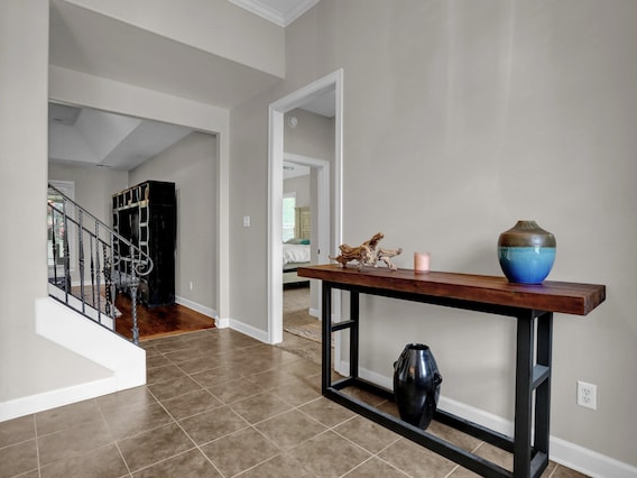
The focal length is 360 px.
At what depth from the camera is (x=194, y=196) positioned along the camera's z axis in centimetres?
501

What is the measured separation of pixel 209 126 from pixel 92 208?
5367mm

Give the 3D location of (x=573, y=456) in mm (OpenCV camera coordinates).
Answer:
(1173, 998, 1656)

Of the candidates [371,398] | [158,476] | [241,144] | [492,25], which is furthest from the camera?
[241,144]

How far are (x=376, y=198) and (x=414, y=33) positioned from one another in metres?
1.06

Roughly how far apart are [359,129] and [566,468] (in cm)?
224

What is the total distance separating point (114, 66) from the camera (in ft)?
10.1

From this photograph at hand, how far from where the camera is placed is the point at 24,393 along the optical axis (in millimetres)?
2122

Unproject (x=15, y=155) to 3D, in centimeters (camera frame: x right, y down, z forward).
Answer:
(-178, -49, 208)

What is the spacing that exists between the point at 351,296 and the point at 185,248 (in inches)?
141

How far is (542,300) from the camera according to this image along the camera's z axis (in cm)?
131

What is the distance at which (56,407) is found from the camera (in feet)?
7.25

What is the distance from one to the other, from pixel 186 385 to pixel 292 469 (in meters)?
1.23

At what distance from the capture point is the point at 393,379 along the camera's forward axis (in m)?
2.21

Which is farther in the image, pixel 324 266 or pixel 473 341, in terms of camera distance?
pixel 324 266

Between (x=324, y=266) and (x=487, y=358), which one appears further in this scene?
(x=324, y=266)

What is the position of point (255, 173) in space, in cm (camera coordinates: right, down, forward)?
(-66, -68, 371)

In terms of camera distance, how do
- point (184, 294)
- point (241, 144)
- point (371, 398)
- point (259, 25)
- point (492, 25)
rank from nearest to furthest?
1. point (492, 25)
2. point (371, 398)
3. point (259, 25)
4. point (241, 144)
5. point (184, 294)

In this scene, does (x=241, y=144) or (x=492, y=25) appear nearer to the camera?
(x=492, y=25)

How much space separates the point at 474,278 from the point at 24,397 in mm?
2661

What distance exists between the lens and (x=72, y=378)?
227cm

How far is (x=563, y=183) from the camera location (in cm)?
168

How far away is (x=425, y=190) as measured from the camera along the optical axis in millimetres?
2202
